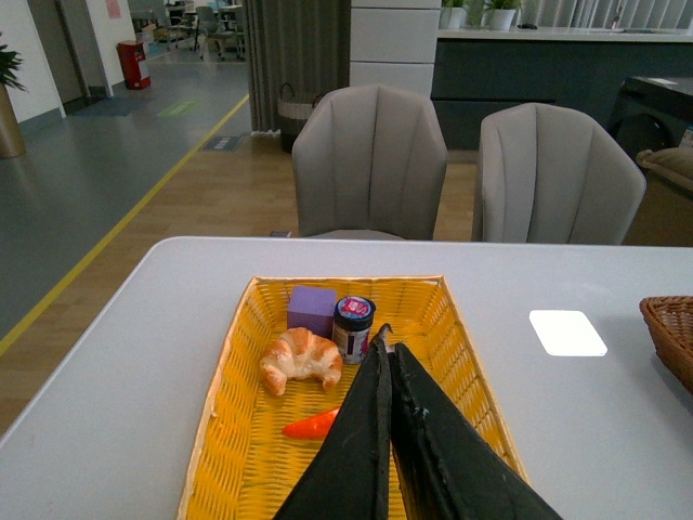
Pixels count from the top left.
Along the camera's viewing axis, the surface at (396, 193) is 46.8 in out.
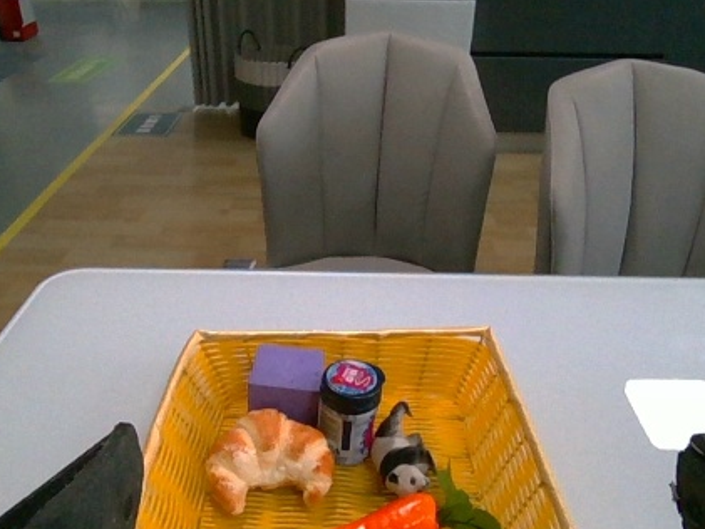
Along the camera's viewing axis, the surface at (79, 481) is 3.2 in out.
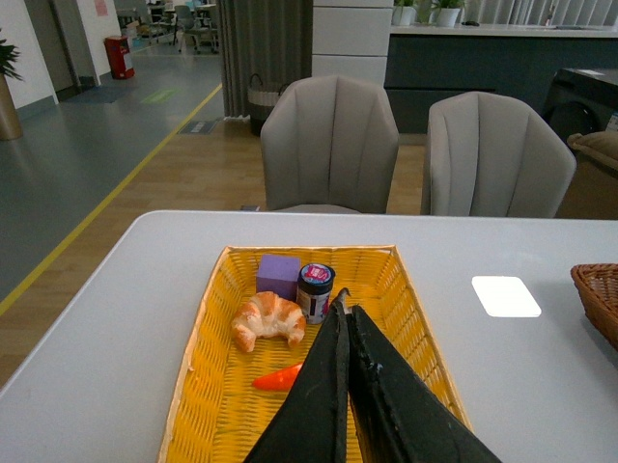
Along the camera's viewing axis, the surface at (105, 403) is 17.6 in out.
